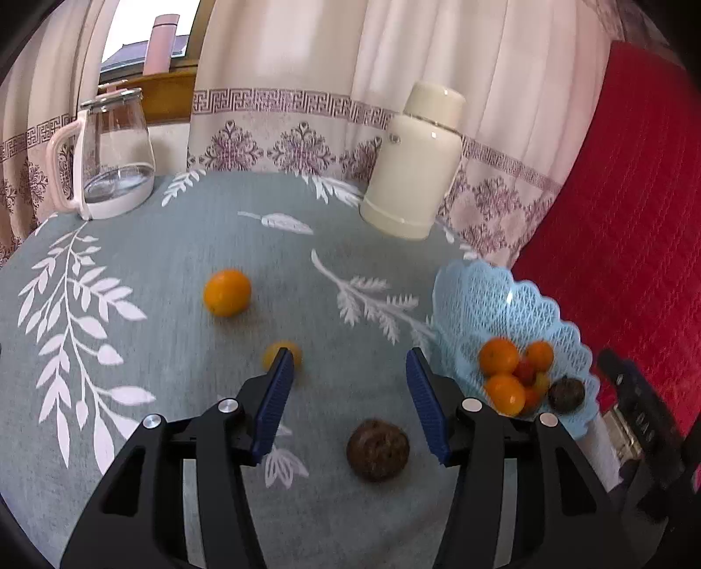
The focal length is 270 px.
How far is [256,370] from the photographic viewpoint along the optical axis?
0.601ft

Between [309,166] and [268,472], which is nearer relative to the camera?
[268,472]

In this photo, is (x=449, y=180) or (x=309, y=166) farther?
(x=309, y=166)

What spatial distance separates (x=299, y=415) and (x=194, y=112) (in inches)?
20.70

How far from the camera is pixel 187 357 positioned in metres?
0.172

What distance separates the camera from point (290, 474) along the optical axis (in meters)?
0.132

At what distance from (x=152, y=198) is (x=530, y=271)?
1.264 metres

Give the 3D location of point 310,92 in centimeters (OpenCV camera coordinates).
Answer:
(-7.5, -39.5, 43.8)

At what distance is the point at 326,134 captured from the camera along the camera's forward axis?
0.499 m

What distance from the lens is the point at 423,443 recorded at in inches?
6.49

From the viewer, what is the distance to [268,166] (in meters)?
0.528

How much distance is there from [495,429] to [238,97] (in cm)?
60.0

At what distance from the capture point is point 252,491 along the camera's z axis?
0.116m

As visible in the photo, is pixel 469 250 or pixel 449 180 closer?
pixel 449 180

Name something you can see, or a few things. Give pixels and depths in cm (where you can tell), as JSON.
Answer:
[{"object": "blue lattice basket", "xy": [482, 298], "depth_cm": 28.7}, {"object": "grey-green tablecloth", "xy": [184, 245], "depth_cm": 26.4}, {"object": "small yellow fruit", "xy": [274, 352]}, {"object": "glass kettle", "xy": [112, 153]}, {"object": "brown rough fruit", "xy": [378, 450], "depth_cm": 13.6}, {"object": "orange", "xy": [227, 293], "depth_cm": 20.1}]

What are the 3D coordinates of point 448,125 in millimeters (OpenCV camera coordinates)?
(144, -233, 319)

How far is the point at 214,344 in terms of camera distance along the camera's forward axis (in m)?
0.189

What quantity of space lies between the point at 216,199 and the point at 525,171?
35.58 inches
